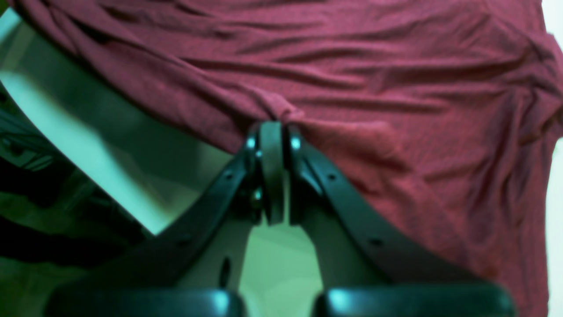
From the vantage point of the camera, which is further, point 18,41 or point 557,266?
point 18,41

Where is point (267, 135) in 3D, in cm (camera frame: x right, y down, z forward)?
(-0.6, -1.0, 10.3)

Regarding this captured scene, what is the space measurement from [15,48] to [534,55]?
1.942 feet

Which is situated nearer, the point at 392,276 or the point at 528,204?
the point at 392,276

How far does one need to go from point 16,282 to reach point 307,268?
4.506ft

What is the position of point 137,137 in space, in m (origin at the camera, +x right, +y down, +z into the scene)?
(-0.147, -0.022, 0.245)

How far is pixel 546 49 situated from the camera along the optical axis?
0.759 feet

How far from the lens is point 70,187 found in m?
0.991

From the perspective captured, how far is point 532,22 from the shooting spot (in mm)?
256

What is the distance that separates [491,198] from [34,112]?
450mm

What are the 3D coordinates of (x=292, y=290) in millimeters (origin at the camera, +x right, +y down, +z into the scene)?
(8, 103, 189)

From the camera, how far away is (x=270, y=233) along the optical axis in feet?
0.670

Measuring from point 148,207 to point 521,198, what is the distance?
311mm

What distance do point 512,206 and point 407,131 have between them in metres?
0.094

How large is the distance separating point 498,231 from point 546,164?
0.289ft

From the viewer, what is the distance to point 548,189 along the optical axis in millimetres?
198

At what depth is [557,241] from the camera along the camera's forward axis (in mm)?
181

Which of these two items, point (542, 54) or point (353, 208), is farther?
point (542, 54)

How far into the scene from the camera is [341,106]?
0.213 metres

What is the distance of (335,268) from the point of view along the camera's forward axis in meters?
0.074

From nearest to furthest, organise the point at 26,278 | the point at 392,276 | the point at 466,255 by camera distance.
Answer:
the point at 392,276 < the point at 466,255 < the point at 26,278

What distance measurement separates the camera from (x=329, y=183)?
79mm

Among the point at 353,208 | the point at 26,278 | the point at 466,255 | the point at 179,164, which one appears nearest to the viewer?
the point at 353,208
